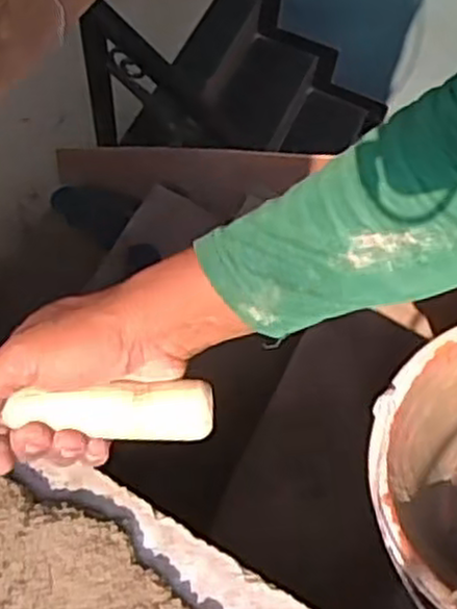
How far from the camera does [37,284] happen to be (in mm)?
2511

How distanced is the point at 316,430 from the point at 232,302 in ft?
2.980

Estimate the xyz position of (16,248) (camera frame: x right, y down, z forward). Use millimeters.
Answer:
(-687, -188, 2434)

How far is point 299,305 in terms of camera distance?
1.425 ft

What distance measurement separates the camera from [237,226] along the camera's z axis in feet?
1.408

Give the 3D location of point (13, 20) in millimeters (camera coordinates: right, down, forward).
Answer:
(-193, -252, 632)

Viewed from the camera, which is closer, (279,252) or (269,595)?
(279,252)

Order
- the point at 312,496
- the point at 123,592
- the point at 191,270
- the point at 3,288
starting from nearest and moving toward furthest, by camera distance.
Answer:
the point at 191,270
the point at 123,592
the point at 312,496
the point at 3,288

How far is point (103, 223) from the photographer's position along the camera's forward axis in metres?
2.444

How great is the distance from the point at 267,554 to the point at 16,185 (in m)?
1.657

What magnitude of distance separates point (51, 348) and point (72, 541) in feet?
0.588

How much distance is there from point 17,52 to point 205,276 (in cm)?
36.3

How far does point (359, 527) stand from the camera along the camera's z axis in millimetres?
1262

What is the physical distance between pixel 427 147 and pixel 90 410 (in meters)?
0.241

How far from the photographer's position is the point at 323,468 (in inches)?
50.84

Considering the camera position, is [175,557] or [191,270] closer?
[191,270]

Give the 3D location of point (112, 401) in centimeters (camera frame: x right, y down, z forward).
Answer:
(-6.7, 5.3, 45.4)

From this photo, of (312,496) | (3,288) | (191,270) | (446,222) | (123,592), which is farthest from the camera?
(3,288)

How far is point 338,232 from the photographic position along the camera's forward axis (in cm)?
40.8

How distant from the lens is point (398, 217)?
39.5 cm

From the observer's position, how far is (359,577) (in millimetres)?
1235

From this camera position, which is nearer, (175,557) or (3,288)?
(175,557)

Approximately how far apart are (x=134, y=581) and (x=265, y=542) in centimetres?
73.4
